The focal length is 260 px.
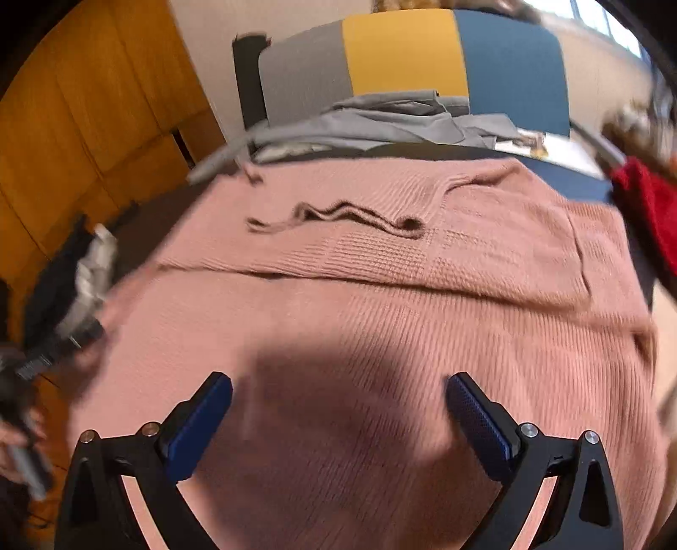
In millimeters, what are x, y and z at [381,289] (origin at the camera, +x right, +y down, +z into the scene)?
(26, -4, 153)

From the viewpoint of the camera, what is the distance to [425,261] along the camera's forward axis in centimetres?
14.5

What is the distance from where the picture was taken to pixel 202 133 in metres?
1.057

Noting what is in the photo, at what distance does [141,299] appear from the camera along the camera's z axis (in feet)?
0.723

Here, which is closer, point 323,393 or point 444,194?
point 323,393

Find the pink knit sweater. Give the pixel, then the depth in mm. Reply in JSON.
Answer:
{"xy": [381, 288], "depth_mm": 154}

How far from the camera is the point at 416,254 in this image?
5.86 inches

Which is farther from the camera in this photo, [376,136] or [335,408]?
[376,136]

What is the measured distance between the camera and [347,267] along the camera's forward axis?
0.518 ft

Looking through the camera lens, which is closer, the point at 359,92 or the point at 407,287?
the point at 407,287

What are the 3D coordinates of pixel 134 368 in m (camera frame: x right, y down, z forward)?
(-0.169, 0.060, 0.162)

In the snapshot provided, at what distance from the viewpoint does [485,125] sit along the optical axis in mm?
470

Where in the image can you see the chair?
(405, 55)

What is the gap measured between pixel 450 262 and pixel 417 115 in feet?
2.247

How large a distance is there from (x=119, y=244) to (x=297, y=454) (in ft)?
1.926

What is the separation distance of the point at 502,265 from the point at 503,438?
0.344ft

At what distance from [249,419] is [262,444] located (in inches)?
0.62

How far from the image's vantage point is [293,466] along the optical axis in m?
0.101

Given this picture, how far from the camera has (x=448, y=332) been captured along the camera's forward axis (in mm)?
128
